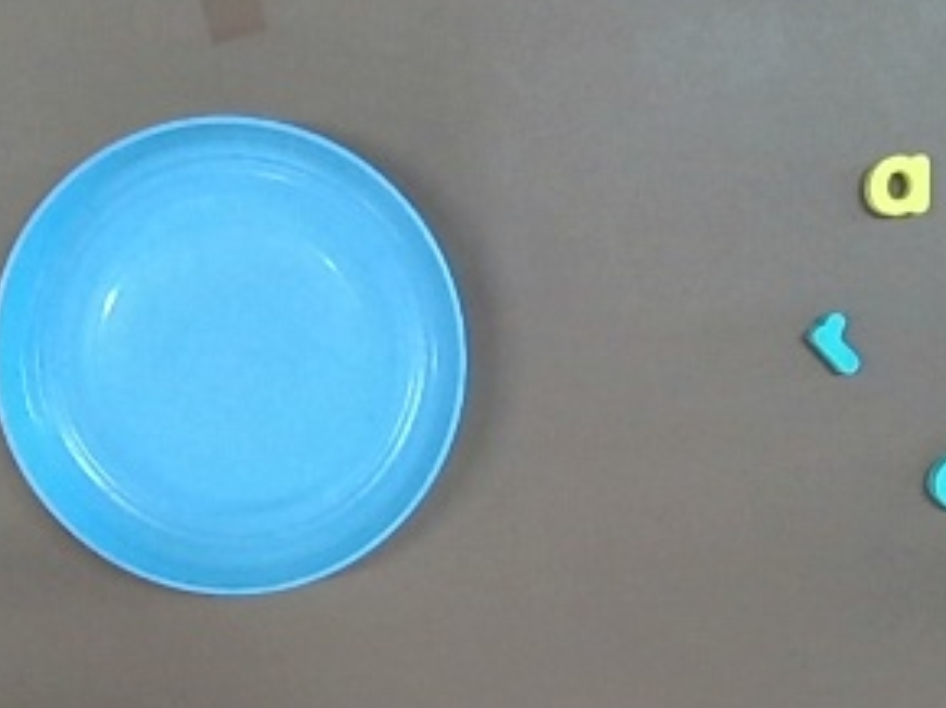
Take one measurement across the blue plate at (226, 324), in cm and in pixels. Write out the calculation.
True size ≈ 19.7 cm
Edge pixels: (228, 119), (228, 592)
Apparent size = 592 - 119 = 473 px
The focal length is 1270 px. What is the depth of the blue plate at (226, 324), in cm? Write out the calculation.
Distance from the camera = focal length · true size / apparent size = 1270 · 19.7 / 473 = 52.9 cm
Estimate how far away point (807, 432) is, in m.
0.551
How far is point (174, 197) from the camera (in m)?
0.528
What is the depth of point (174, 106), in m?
0.528
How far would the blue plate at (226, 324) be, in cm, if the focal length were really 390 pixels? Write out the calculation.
Distance from the camera = focal length · true size / apparent size = 390 · 19.7 / 473 = 16.2 cm
